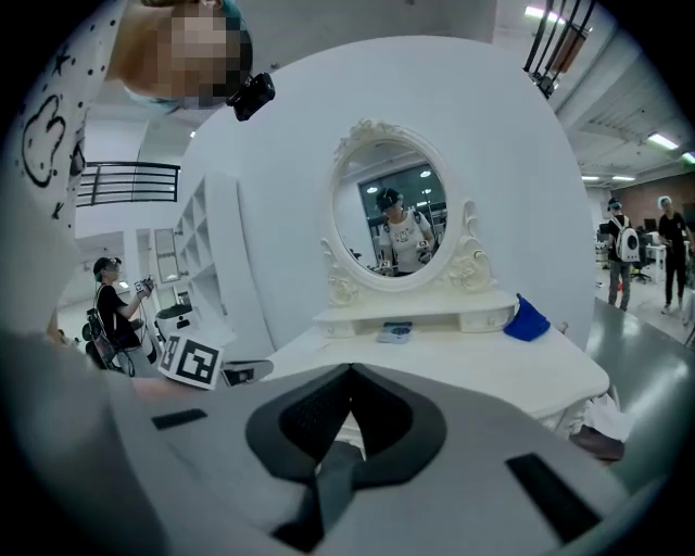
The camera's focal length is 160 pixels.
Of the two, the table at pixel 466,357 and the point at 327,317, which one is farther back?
The point at 327,317.
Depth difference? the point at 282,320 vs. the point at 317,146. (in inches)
~13.7in.
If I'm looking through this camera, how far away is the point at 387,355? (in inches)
~18.0in.
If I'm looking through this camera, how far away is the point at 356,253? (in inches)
~27.7in.
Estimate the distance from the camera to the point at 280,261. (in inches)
~36.4in.
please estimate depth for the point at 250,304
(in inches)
~41.0in.
